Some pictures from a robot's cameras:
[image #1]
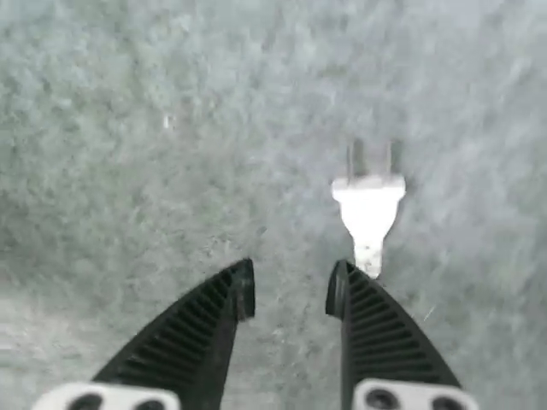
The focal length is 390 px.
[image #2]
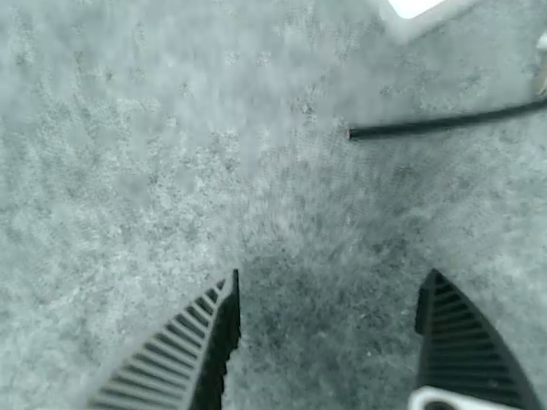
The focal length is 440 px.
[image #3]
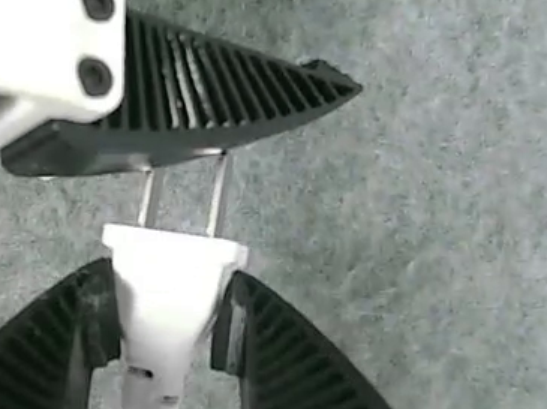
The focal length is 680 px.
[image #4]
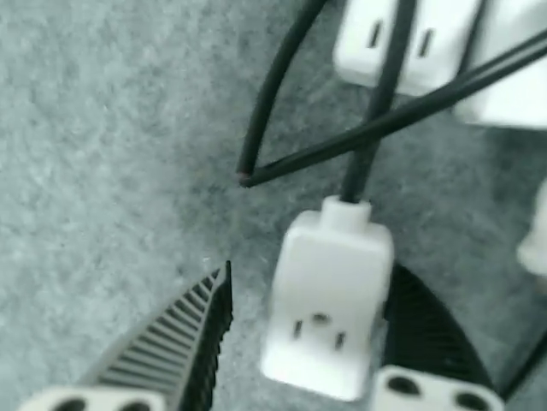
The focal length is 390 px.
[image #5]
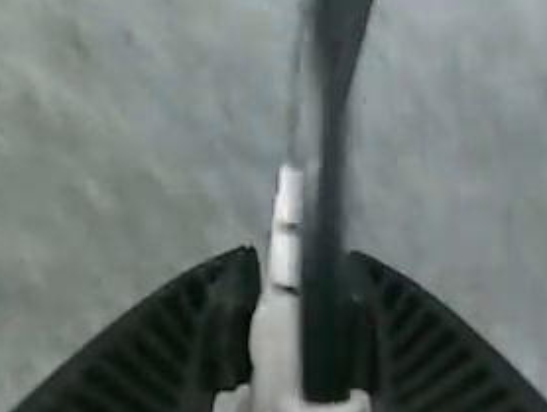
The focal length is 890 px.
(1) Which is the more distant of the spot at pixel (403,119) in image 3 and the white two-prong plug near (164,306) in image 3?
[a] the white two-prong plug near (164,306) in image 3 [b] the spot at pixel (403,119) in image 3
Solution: [b] the spot at pixel (403,119) in image 3
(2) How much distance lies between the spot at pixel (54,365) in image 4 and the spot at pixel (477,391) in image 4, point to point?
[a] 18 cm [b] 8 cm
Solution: [a] 18 cm
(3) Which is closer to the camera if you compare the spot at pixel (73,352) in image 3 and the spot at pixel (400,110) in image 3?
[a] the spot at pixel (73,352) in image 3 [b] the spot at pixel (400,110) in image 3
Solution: [a] the spot at pixel (73,352) in image 3
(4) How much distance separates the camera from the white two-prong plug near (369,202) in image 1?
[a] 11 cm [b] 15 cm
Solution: [b] 15 cm
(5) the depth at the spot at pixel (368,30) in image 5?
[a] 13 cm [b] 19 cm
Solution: [b] 19 cm
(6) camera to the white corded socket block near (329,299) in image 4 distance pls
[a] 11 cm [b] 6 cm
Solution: [a] 11 cm
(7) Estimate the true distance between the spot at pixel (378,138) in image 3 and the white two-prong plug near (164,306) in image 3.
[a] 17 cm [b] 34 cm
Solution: [a] 17 cm
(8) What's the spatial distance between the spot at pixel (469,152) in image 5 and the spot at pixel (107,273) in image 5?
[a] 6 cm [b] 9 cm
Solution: [b] 9 cm
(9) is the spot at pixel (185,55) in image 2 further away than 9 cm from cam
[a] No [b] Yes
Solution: [b] Yes
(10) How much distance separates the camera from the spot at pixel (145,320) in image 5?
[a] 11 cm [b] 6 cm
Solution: [a] 11 cm
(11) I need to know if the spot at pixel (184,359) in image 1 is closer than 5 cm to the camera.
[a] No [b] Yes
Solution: [a] No
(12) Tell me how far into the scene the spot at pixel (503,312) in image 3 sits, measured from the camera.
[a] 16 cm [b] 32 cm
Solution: [b] 32 cm
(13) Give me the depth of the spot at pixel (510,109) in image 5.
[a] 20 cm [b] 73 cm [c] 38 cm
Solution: [a] 20 cm
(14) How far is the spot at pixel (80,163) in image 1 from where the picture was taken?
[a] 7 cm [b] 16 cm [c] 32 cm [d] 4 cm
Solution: [b] 16 cm
